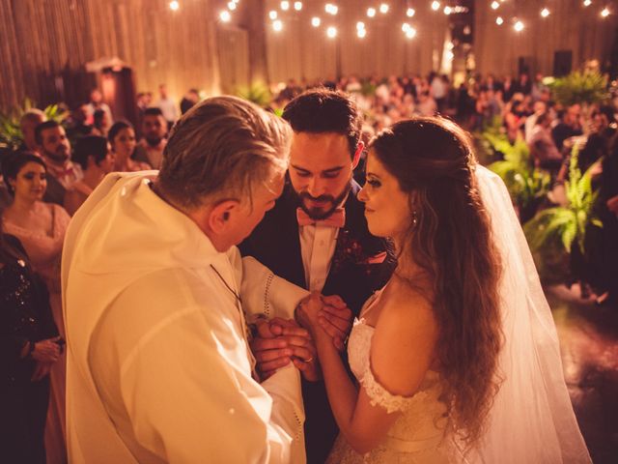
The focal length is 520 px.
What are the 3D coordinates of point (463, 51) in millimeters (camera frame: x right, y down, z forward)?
(5805, -6788, 19703)

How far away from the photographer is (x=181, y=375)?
1134 millimetres

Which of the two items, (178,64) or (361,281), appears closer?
(361,281)

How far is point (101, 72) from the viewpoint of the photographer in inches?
461

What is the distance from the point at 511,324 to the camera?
78.2 inches

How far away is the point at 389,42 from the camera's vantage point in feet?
66.6

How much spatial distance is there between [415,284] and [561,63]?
19.2 metres

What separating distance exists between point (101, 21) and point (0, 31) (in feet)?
9.69

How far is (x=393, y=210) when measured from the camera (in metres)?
1.74

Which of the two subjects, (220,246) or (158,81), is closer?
(220,246)

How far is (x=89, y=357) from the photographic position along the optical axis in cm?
126

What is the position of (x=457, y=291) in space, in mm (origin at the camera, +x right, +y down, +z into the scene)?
(463, 186, 1634)

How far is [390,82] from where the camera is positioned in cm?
1820

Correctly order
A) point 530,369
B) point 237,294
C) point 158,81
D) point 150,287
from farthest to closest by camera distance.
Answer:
point 158,81 → point 530,369 → point 237,294 → point 150,287

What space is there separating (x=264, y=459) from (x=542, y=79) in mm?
17594

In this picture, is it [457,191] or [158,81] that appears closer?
[457,191]

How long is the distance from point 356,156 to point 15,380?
1.97 metres

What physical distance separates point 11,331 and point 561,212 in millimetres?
5057

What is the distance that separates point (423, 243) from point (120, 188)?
0.93 metres

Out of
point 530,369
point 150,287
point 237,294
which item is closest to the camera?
point 150,287

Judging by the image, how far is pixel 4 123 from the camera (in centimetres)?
798

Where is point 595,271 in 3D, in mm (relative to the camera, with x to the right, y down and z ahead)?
(2948, 403, 5383)

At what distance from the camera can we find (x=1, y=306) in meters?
2.54
